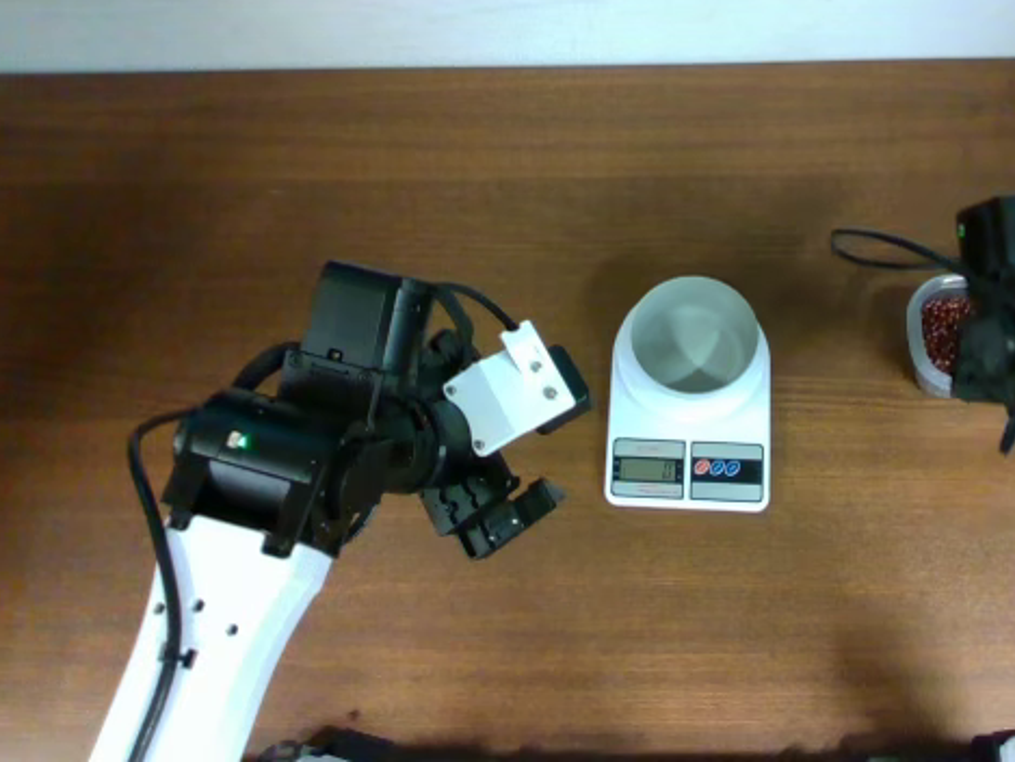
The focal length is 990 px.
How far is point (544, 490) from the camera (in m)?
0.611
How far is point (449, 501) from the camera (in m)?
0.611
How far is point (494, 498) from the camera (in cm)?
59.5
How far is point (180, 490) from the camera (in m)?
0.441
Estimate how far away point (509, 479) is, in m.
0.591
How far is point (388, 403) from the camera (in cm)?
55.2
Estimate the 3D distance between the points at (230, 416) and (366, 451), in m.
0.063
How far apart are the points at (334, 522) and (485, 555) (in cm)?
16.6
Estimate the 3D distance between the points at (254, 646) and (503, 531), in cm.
20.5
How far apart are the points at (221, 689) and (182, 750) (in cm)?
2.7
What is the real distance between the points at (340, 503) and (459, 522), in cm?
15.8
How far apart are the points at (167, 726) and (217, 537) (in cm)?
7.9
